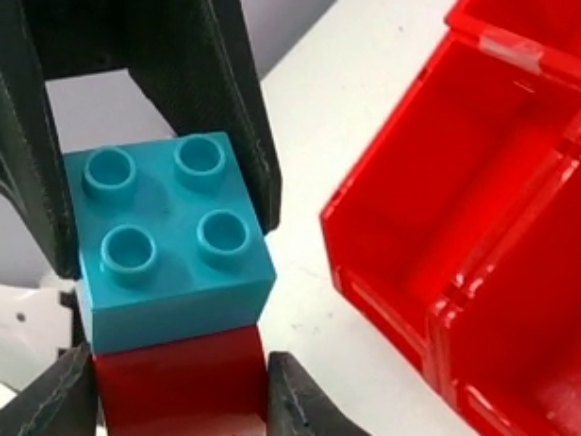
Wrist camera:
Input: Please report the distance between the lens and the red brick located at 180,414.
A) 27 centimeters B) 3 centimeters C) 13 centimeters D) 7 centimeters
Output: C
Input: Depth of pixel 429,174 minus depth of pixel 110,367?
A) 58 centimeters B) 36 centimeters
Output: B
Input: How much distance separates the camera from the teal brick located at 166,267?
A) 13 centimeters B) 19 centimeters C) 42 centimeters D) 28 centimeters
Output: A
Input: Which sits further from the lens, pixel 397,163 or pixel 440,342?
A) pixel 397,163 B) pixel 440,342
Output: A
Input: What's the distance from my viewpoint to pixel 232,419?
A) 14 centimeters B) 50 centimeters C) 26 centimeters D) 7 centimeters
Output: A
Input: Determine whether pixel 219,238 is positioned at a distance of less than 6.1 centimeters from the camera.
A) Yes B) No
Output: B
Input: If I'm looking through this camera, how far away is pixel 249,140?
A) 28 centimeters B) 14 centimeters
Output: B
